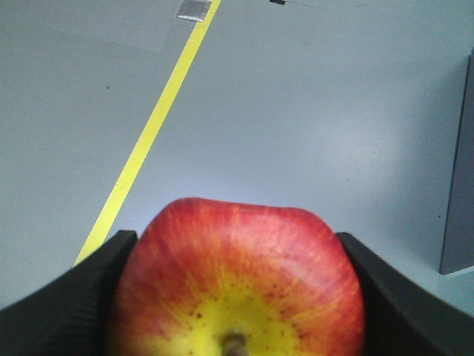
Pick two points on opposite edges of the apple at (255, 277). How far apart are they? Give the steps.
True size: about 6.1 cm
Edges: (121, 277), (356, 277)
Apparent size = 356 - 121 = 235 px
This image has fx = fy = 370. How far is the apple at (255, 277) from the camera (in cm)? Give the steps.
Distance = focal length * true size / apparent size = 370 * 6.1 / 235 = 9.6 cm
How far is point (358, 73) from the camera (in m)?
1.300
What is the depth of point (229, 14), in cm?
147.6
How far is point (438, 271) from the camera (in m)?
1.021
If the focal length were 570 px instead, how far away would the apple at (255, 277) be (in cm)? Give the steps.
Distance = focal length * true size / apparent size = 570 * 6.1 / 235 = 14.8 cm
